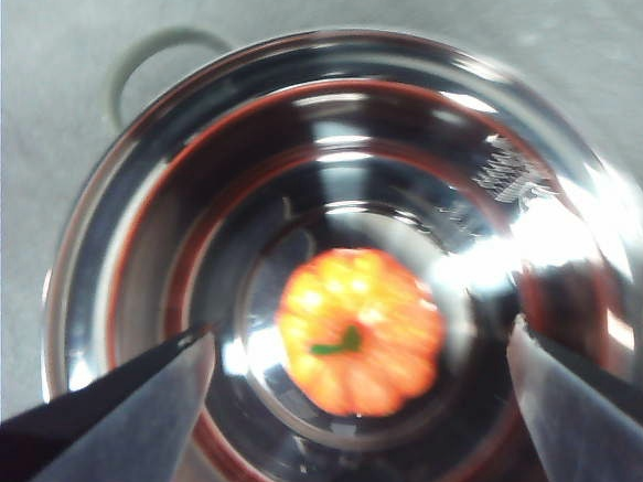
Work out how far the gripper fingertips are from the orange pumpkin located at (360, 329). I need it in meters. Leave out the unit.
0.080
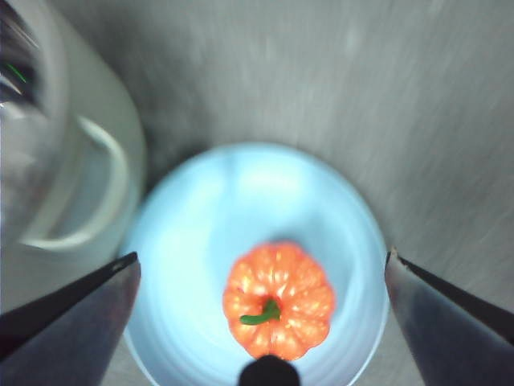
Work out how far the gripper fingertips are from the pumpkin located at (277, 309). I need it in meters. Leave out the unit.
0.102
